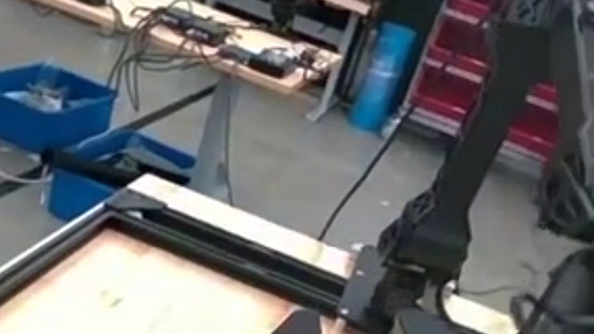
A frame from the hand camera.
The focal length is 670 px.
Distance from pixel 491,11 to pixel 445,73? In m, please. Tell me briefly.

Straight line: 4.15 m.

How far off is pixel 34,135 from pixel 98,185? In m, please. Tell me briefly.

0.61 m or so.

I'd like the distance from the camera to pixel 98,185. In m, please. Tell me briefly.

2.38 m.

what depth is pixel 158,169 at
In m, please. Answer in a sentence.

It's roughly 2.64 m from the lens.

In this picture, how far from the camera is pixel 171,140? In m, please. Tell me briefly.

3.47 m or so.

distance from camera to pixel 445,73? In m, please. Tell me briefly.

4.67 m.

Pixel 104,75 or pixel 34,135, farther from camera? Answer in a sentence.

Pixel 104,75 is the more distant one.

